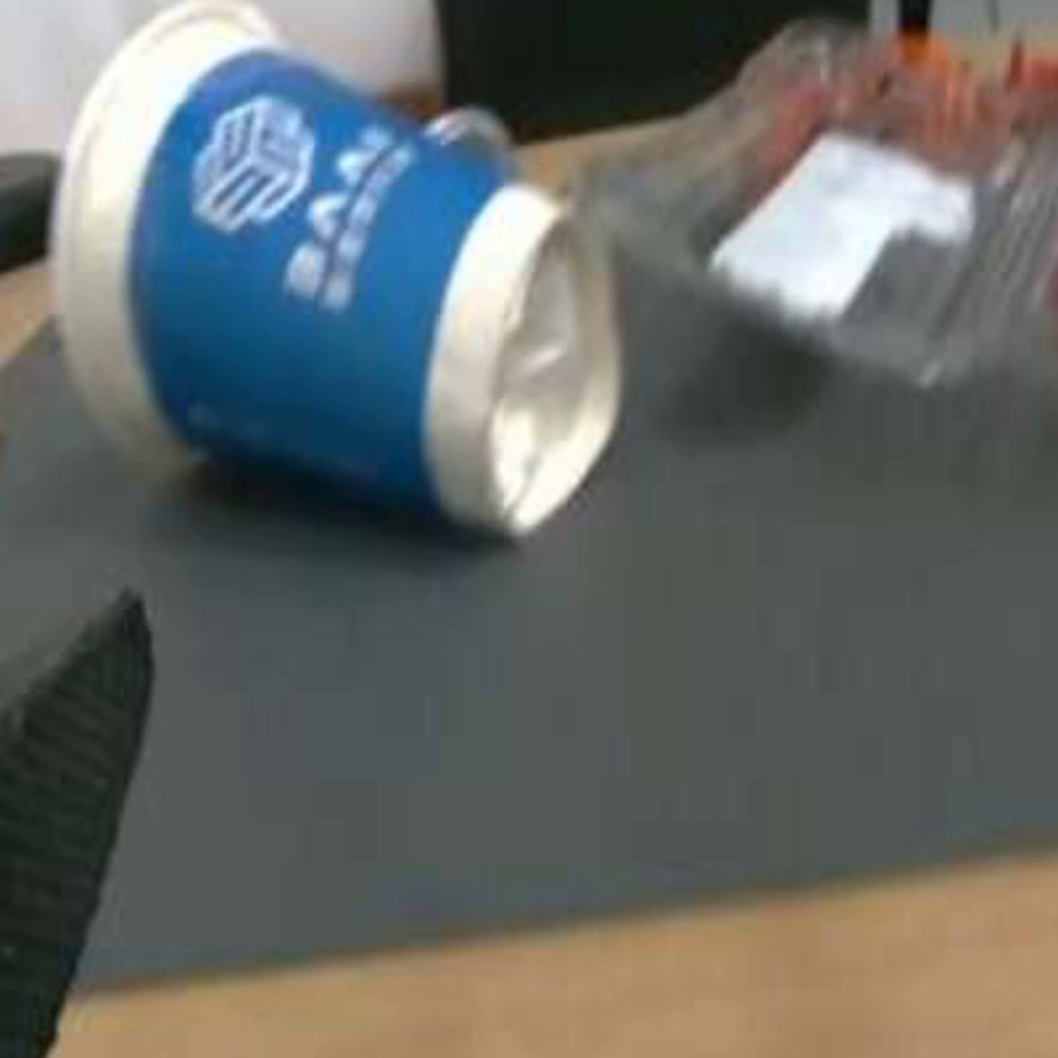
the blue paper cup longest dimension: 130 mm
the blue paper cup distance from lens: 276 mm
